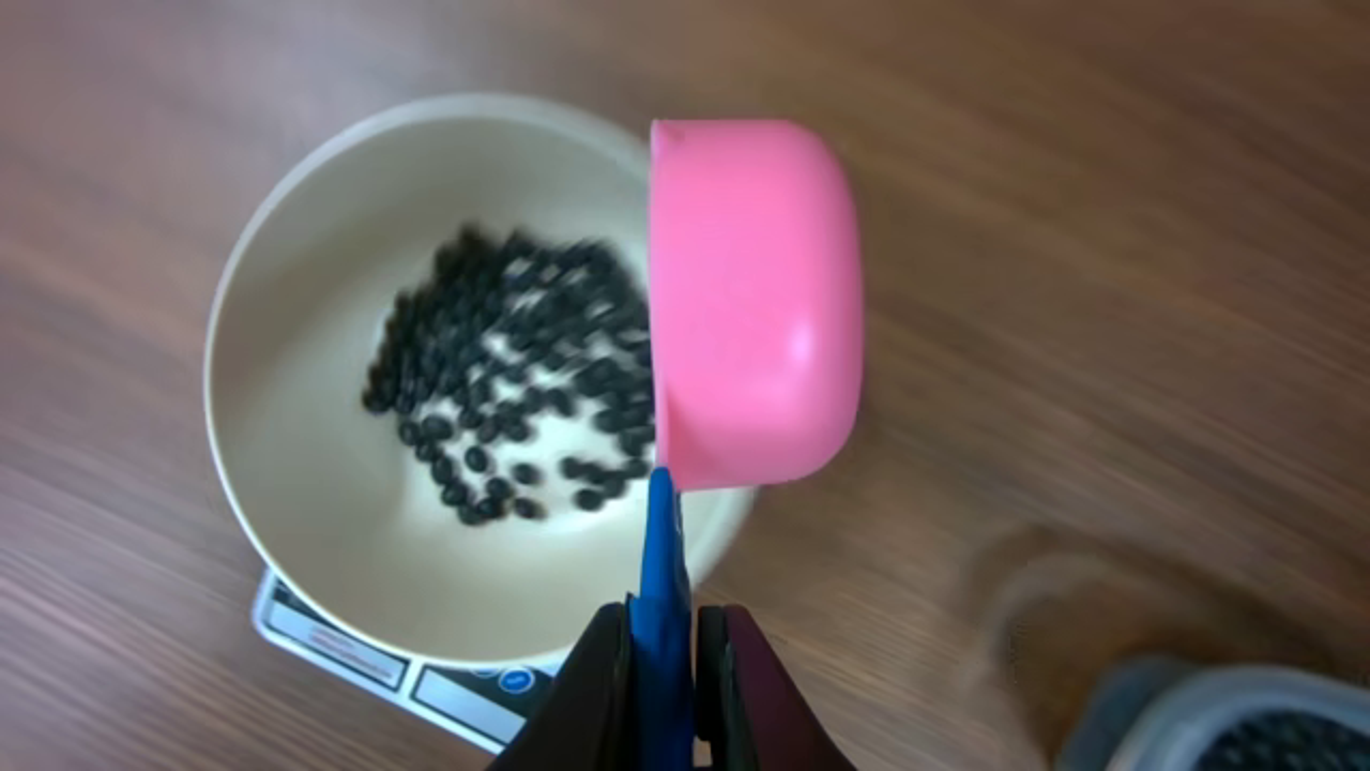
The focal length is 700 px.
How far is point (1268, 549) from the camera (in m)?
0.291
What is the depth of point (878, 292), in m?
0.298
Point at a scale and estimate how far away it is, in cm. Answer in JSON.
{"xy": [478, 703], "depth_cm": 29.5}
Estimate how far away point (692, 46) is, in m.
0.299
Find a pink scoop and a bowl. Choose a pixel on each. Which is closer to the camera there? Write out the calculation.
Pink scoop: pixel (754, 281), depth: about 10.9 cm
Bowl: pixel (463, 596), depth: about 23.9 cm
Comparison: 10.9 < 23.9
Closer: pink scoop
